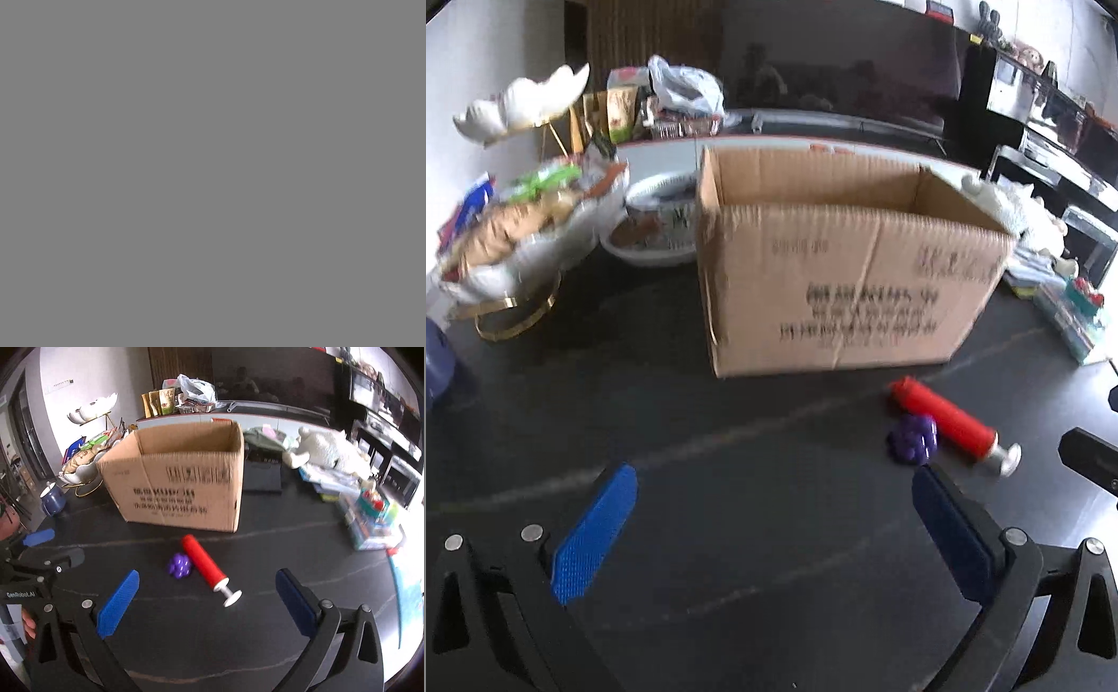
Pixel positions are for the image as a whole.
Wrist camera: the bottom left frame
need width of the small purple grape toy located at x=180, y=565
Roughly is fine. Answer in a sentence. To fit around the small purple grape toy located at x=180, y=565, the fingers should spread 0.04 m.
Tell me how far it is between the red hand pump located at x=204, y=561 and the white plush toy located at x=328, y=450. Roughly is fine. Answer in a sentence. The vector from the red hand pump located at x=204, y=561 to the white plush toy located at x=328, y=450 has a length of 0.42 m.
What is the true 3D distance from the dark table located at x=185, y=639 to the small purple grape toy located at x=180, y=565? Roughly is fine. Answer in a sentence. The estimated distance from the small purple grape toy located at x=180, y=565 to the dark table located at x=185, y=639 is 0.11 m.
